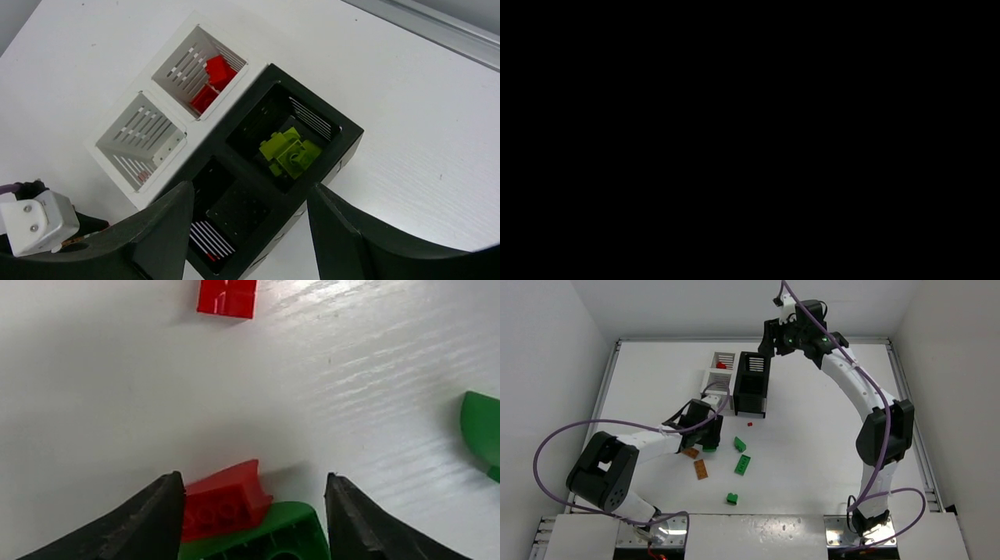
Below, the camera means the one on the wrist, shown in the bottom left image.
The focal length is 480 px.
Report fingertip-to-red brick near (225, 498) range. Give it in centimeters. 1.1 centimeters
